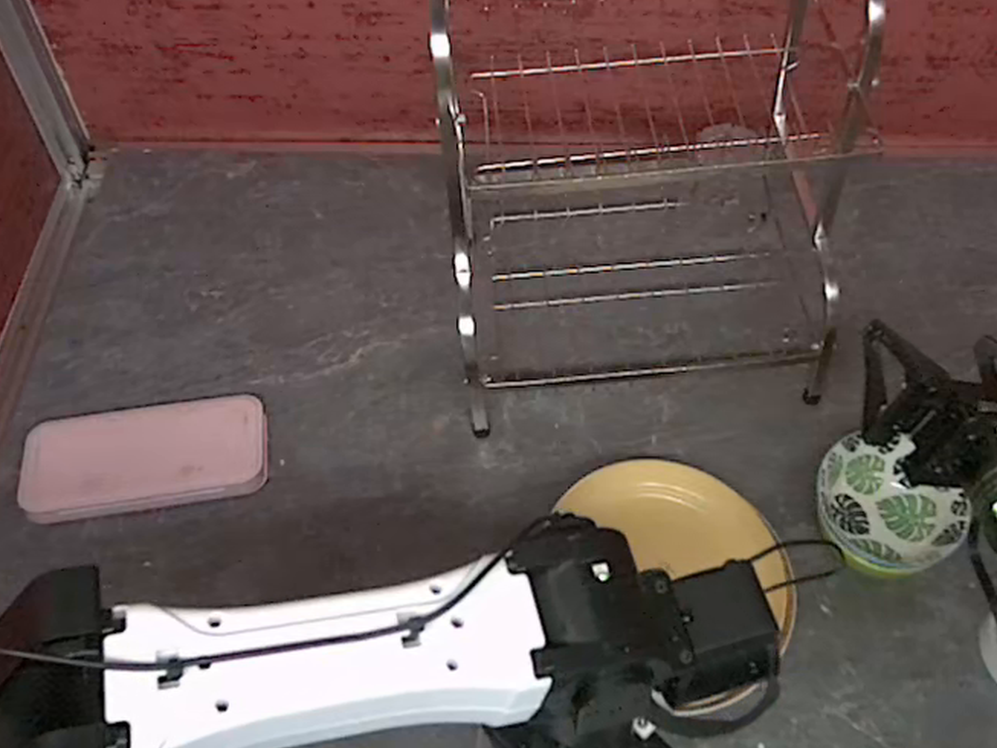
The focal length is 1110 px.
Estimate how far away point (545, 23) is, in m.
1.131
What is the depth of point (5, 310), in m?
1.155
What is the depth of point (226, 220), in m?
1.190
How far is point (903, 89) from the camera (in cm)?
119.3
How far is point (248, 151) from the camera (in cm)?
123.9
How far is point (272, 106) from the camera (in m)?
1.227
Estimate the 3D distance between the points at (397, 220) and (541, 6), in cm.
27.0
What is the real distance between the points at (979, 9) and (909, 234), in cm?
23.7
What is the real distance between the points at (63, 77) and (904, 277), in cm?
91.8
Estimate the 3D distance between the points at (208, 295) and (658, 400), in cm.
46.1
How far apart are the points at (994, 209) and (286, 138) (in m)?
0.789
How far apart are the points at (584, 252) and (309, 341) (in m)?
0.290
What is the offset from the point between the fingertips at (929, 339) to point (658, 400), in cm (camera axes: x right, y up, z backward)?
-15.2, -7.9, -29.3
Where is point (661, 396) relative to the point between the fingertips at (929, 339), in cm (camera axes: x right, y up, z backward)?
-14.9, -7.5, -29.9
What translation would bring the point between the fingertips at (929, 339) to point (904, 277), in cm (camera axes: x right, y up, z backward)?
11.2, 3.5, -40.4
